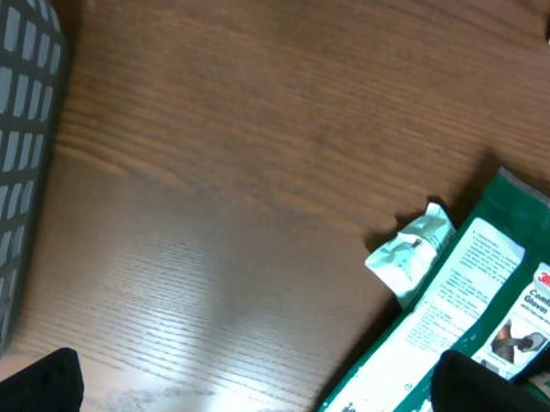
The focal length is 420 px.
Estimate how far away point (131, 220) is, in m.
0.375
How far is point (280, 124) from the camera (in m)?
0.364
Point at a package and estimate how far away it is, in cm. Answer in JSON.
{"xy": [399, 262], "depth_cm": 35.6}
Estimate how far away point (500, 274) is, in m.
0.338
